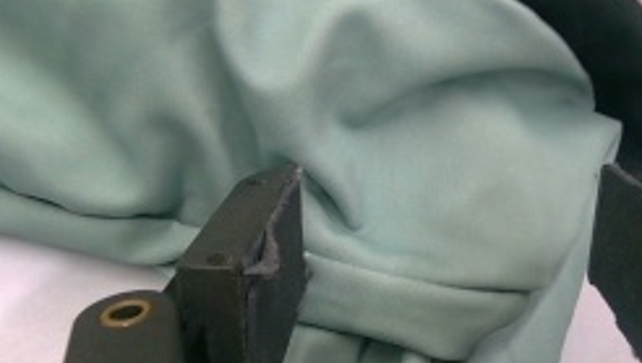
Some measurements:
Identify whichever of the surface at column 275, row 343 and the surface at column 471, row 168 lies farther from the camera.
The surface at column 471, row 168

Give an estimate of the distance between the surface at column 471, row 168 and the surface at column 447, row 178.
Approx. 0.5 cm

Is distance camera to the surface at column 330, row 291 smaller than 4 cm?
No

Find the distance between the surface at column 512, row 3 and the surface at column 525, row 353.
Approx. 7.0 cm

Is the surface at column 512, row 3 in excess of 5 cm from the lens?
Yes

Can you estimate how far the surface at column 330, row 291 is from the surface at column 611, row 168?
Approx. 5.3 cm

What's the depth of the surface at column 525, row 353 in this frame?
Approx. 10.5 cm

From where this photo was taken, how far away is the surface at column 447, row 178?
Approx. 11.0 cm

